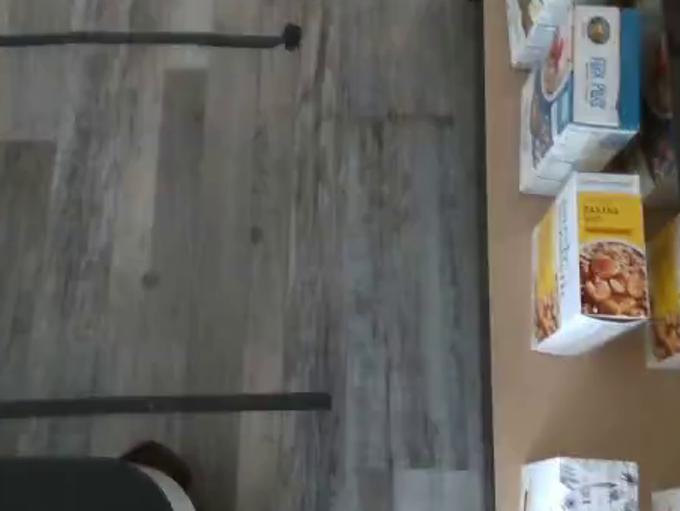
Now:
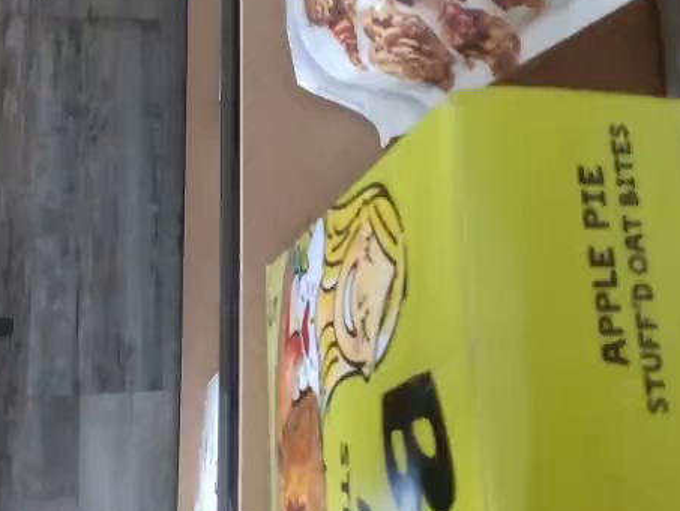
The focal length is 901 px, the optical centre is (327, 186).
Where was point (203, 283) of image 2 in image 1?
[510, 368]
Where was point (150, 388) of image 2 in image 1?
[458, 467]
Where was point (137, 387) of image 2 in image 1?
[445, 465]
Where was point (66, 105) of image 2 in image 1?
[372, 197]
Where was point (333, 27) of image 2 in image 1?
out of view
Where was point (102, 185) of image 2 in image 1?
[406, 271]
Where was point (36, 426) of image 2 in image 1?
[355, 497]
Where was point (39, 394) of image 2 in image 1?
[357, 467]
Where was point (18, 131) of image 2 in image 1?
[331, 221]
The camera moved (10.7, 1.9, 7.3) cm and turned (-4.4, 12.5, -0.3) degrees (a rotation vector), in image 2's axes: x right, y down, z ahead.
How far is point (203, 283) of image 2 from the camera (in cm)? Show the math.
Same point in image 1: (510, 368)
Lens distortion: small
With the camera's turn undone = (510, 368) rotated by (4.4, -12.5, 0.3) degrees = (309, 294)
Parallax in x = 309 - 203 = 106 px
Pixels from centre = 309 - 327 = -18 px
Depth = (focal length * move right - pixels from centre * move ahead) / parallax = (901 * 10.7 - (-18) * 7.3) / 106 = (9640.7 - (-131.4)) / 106 = 9772.1 / 106 = 92.2 cm
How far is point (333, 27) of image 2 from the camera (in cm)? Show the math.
Same point in image 1: out of view, so can't triangulate
Depth ≈ 26.0 cm
